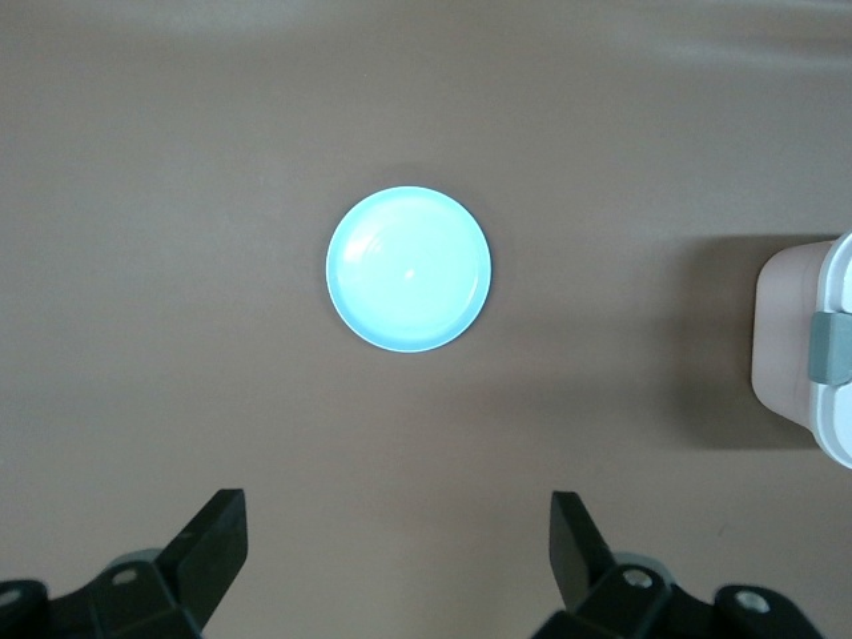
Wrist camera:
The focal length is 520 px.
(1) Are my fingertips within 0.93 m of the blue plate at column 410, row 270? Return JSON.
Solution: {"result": true}
